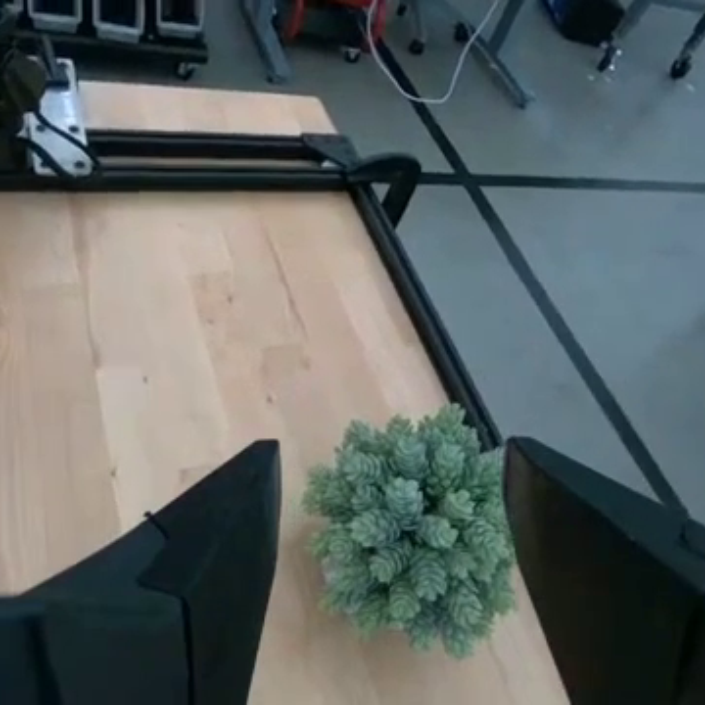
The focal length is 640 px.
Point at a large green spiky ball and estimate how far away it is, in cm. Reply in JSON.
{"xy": [412, 547], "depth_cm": 36.9}
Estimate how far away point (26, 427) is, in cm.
45.9
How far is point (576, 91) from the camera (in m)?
3.111
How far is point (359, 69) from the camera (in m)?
2.642
